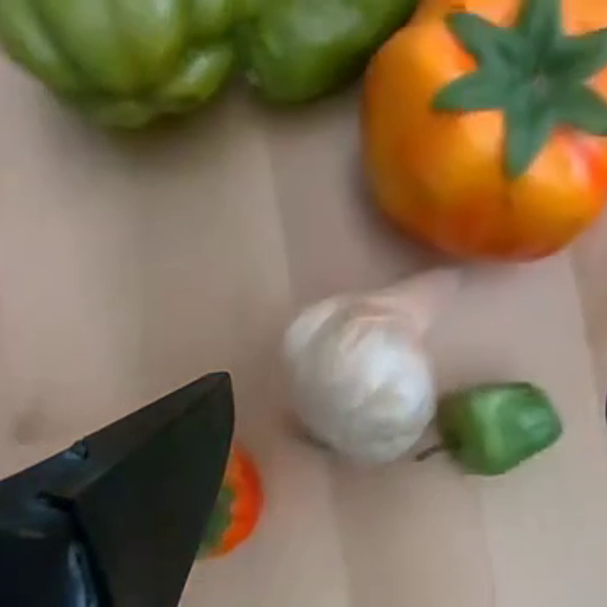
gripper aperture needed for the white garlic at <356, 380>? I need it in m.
0.040 meters
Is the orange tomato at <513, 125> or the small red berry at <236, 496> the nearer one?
The orange tomato
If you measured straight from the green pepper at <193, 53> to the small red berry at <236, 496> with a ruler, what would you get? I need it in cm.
12.0 centimeters
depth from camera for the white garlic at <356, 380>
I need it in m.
0.136 meters
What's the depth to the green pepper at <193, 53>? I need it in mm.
146 millimeters
